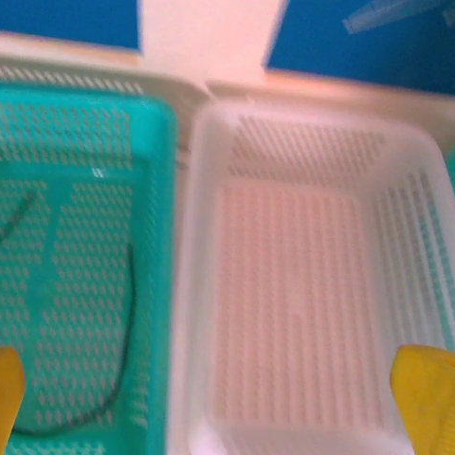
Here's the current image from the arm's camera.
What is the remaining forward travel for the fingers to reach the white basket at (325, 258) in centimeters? 30.6 centimeters
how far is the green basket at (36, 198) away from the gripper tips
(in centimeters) 38.3 centimeters
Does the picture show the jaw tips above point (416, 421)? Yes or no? yes
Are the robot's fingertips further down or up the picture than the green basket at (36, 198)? down
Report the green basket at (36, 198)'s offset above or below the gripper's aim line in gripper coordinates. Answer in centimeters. down 8.1 centimeters
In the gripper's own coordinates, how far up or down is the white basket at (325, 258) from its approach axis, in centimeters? down 14.8 centimeters
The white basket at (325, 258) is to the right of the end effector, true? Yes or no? yes
